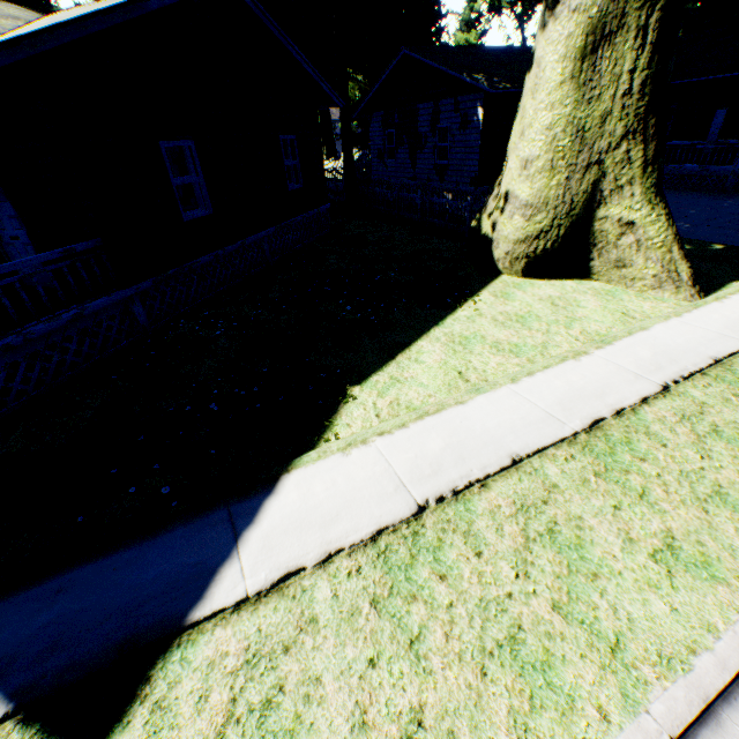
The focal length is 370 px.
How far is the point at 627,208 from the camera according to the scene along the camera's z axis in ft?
25.8

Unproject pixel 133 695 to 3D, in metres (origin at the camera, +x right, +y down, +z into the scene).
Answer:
(-1.67, 2.31, 2.62)

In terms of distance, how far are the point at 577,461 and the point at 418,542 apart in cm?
207

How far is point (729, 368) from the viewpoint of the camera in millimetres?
5363

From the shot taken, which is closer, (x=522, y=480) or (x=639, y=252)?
(x=522, y=480)

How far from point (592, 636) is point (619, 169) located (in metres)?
8.70

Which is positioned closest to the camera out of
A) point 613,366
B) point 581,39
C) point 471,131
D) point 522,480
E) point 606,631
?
point 606,631

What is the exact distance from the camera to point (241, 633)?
9.53 feet

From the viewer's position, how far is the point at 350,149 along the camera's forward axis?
17.7 metres

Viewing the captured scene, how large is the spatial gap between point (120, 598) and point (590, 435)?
511 centimetres

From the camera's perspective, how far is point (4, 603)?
10.6ft

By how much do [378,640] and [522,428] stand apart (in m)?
2.91

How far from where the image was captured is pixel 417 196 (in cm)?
1550

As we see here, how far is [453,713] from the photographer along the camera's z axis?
2418 millimetres

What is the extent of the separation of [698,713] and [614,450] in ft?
7.72

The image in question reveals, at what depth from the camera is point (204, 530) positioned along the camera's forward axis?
12.2 feet

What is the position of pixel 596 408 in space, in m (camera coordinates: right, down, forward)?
(2.98, 0.51, 4.86)

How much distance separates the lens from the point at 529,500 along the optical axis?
374 cm

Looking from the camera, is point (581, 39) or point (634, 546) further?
point (581, 39)

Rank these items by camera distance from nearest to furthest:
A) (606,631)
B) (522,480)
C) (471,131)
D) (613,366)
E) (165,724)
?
(165,724), (606,631), (522,480), (613,366), (471,131)

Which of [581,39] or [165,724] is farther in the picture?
[581,39]

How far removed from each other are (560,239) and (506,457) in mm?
6634

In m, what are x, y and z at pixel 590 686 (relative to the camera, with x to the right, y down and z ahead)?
(1.49, 2.13, 2.48)
